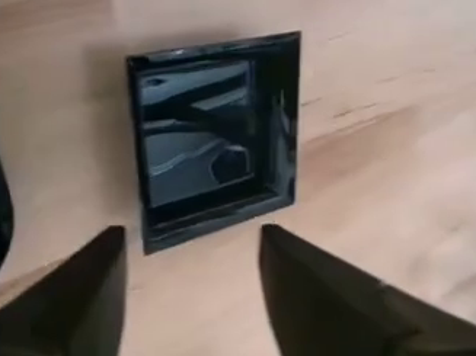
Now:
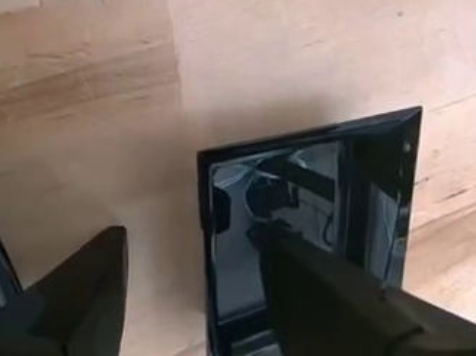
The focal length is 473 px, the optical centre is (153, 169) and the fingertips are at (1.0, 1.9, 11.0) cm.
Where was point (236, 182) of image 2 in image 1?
[156, 87]
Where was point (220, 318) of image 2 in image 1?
[152, 202]
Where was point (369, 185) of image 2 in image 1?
[271, 98]
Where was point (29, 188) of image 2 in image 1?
[0, 89]
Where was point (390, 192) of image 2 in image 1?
[284, 106]
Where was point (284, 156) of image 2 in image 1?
[193, 66]
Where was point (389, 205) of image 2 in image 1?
[284, 118]
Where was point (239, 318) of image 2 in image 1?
[169, 203]
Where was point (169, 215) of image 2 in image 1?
[109, 118]
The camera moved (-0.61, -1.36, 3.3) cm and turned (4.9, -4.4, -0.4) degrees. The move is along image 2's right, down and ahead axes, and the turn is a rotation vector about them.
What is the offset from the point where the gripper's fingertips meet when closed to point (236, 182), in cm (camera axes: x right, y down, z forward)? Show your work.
Match in image 1: (156, 87)
Lens distortion: small
Without the rotation = (156, 87) rotated by (-4.9, 4.4, 0.4) degrees = (193, 128)
Shift in y = 128 - 182 = -54 px
Pixels from centre = 128 - 169 = -41 px
Depth = (focal length * move down - pixels from centre * move ahead) / shift = (473 * (-1.36) - (-41) * 3.3) / (-54) = (-643.28 - (-135.3)) / (-54) = -507.98 / (-54) = 9.4 cm
Right of the camera = (x - centre x) * depth / focal length = (236 - 153) * 9.4 / 473 = 1.6 cm
Down from the camera = (y - centre y) * depth / focal length = (182 - 169) * 9.4 / 473 = 0.3 cm
From the fingertips = (right, down, depth) - fingertips = (1.6, 0.3, 9.4) - (1.0, 1.9, 11.0) = (0.6, -1.6, -1.6) cm
Would closing now pinch that exact spot? no
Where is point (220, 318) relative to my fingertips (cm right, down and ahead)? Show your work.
Match in image 1: (152, 202)
Lens distortion: small
Without the rotation = (152, 202) rotated by (-4.9, 4.4, 0.4) degrees = (188, 243)
Shift in y = 243 - 318 = -75 px
Pixels from centre = 243 - 169 = 74 px
Depth = (focal length * move down - pixels from centre * move ahead) / shift = (473 * (-1.36) - 74 * 3.3) / (-75) = (-643.28 - 244.2) / (-75) = -887.48 / (-75) = 11.8 cm
Right of the camera = (x - centre x) * depth / focal length = (220 - 153) * 11.8 / 473 = 1.7 cm
Down from the camera = (y - centre y) * depth / focal length = (318 - 169) * 11.8 / 473 = 3.7 cm
From the fingertips = (right, down, depth) - fingertips = (1.7, 3.7, 11.8) - (1.0, 1.9, 11.0) = (0.7, 1.8, 0.8) cm
Would closing now pinch that exact spot? no
